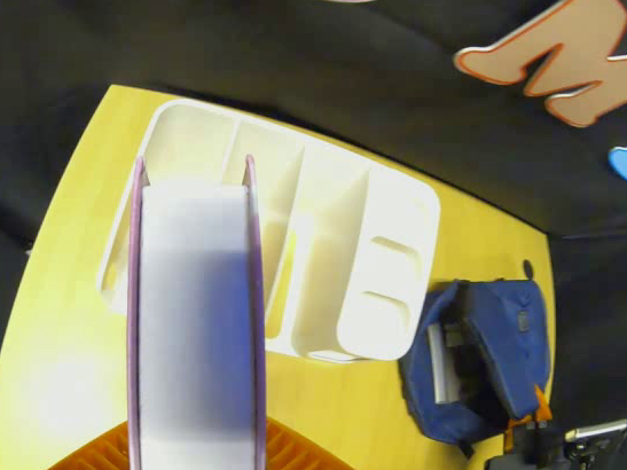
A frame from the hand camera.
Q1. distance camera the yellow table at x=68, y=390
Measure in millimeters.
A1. The estimated depth of the yellow table at x=68, y=390 from the camera is 316 mm.

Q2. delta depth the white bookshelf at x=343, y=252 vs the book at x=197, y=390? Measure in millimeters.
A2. Along the optical axis, the white bookshelf at x=343, y=252 is offset behind the book at x=197, y=390 by 338 mm.

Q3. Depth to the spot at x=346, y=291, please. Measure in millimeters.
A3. Relative to the camera, the spot at x=346, y=291 sits at a depth of 377 mm.

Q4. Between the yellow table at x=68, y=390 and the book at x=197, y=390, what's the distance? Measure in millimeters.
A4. A straight line from the yellow table at x=68, y=390 to the book at x=197, y=390 would be 367 mm long.

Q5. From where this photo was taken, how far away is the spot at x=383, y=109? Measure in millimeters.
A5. The distance between the lens and the spot at x=383, y=109 is 486 mm.

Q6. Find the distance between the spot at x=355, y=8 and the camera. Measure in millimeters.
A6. The distance from the camera to the spot at x=355, y=8 is 314 mm.

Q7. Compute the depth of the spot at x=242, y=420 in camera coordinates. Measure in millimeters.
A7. The spot at x=242, y=420 has a depth from the camera of 90 mm.

